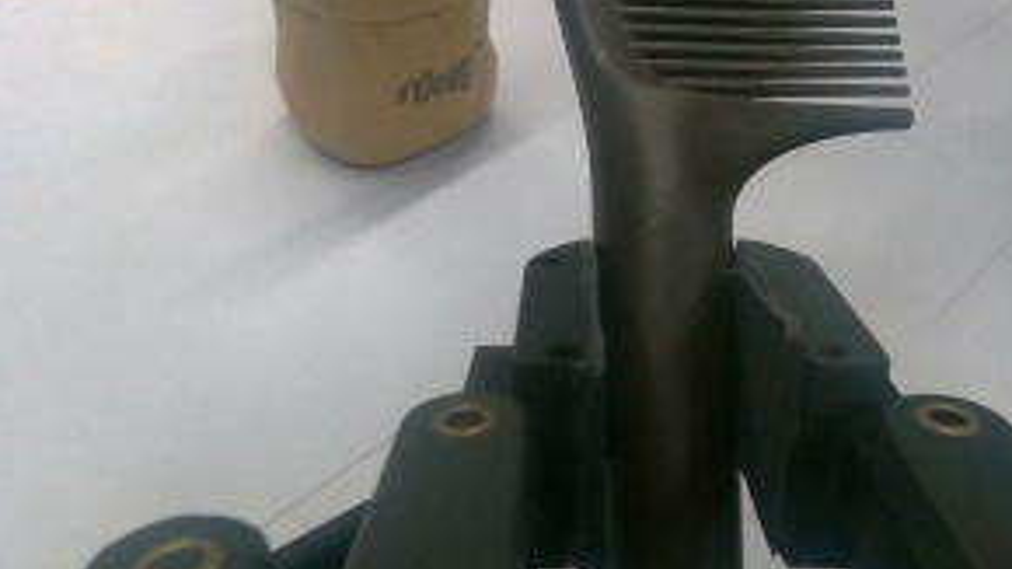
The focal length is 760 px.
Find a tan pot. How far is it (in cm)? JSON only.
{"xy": [385, 54], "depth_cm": 25.9}
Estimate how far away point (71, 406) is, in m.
0.22
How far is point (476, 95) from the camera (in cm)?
29.9
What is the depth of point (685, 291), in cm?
9.7
